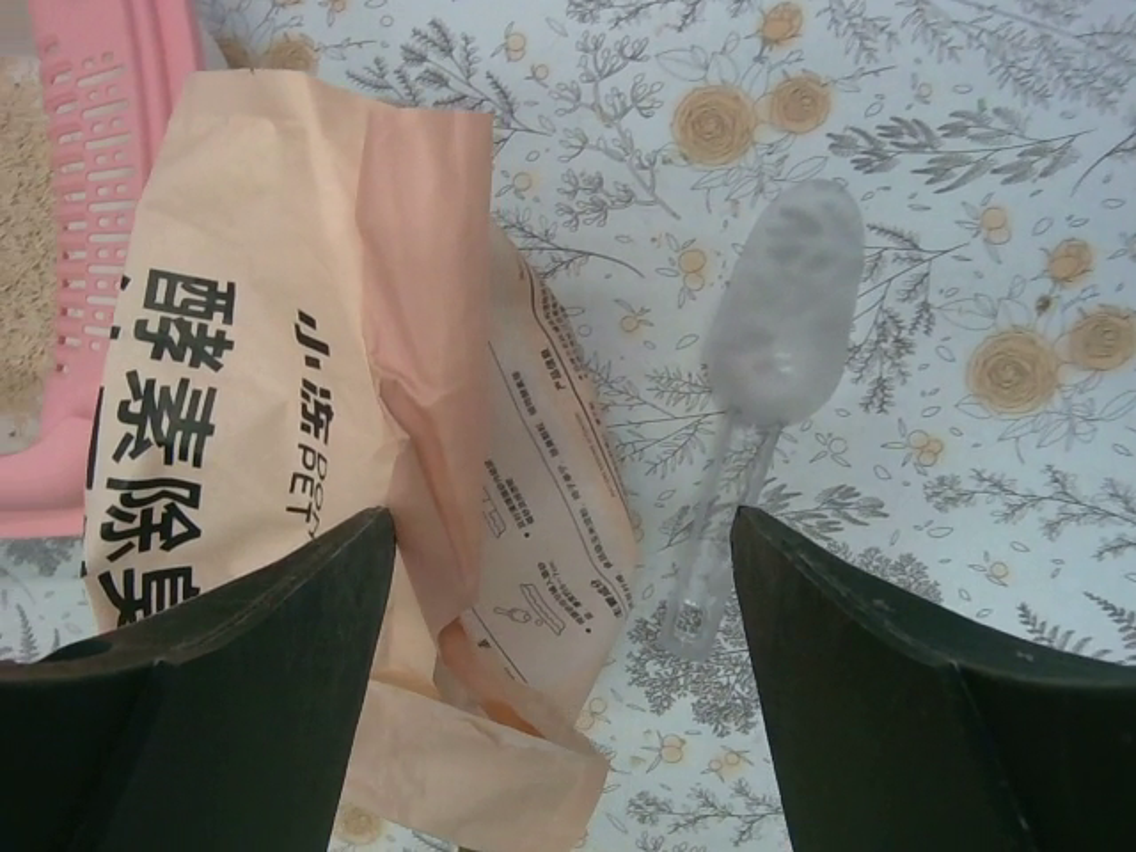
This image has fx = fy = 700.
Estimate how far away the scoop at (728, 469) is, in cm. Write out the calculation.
Actual size ≈ 23.6 cm
Endpoints: (660, 640), (840, 189)
Size in the image = √((840 − 660)² + (640 − 189)²) = 486 px
Distance = focal length × actual size ÷ size in the image = 700 × 23.6 ÷ 486 = 34.0 cm
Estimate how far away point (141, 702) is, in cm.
6.3
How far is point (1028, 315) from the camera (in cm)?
31.9
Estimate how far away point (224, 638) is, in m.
0.08
